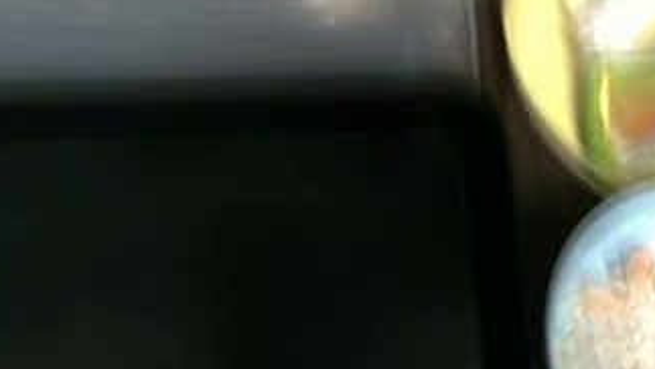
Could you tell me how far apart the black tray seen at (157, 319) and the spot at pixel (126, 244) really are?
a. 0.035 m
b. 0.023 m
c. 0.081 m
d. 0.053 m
a
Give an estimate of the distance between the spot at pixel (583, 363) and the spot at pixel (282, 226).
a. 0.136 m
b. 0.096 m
a
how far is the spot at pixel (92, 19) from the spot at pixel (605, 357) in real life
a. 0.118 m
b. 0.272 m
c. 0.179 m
b
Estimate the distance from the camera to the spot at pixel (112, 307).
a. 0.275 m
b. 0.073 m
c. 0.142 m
a
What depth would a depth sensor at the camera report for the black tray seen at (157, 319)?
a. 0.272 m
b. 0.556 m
a
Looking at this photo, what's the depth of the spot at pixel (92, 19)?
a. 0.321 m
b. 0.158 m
a
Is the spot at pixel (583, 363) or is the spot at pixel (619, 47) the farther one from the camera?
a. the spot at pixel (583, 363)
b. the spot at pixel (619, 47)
b
